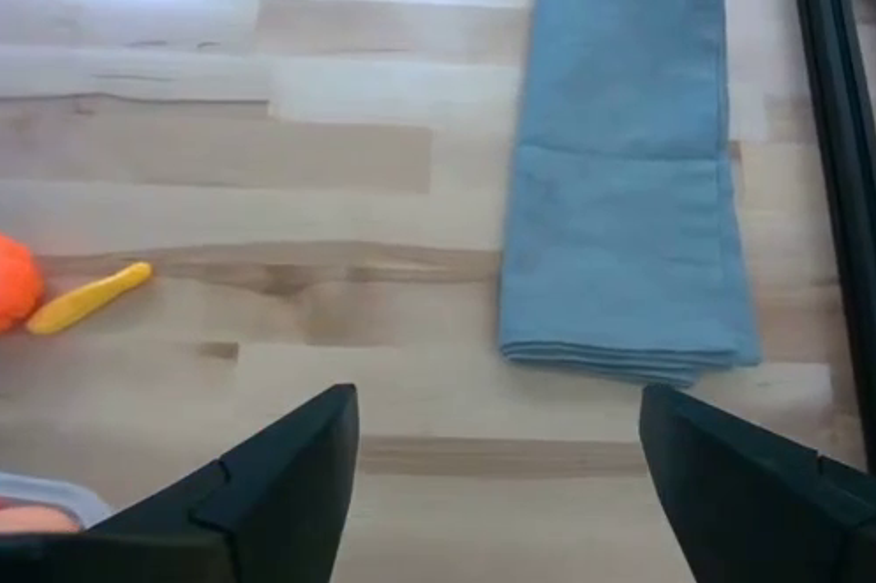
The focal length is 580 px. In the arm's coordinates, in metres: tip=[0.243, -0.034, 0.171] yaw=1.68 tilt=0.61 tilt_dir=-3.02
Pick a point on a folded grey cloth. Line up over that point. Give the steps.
Folded grey cloth: pixel (623, 191)
Going straight down, the gripper lands at: (487, 439)
Gap right in the picture: about 0.077 m
Gap up in the picture: about 0.134 m
Picture right, in the arm's axes = (cos(yaw), sin(yaw)) = (cos(1.68), sin(1.68)) = (-0.109, 0.994)
Picture up, in the arm's axes = (-sin(yaw), cos(yaw)) = (-0.994, -0.109)
Move = gap right * picture right + gap up * picture up = 0.077 * (-0.109, 0.994) + 0.134 * (-0.994, -0.109) = (-0.142, 0.062) m
Goal = tip + move = (0.243, -0.034) + (-0.142, 0.062) = (0.101, 0.028) m
Length of the move = sqrt((-0.142)^2 + 0.062^2) = 0.155 m
Lined up before moving (within 0.02 m)? 0.155 >= 0.02, so no
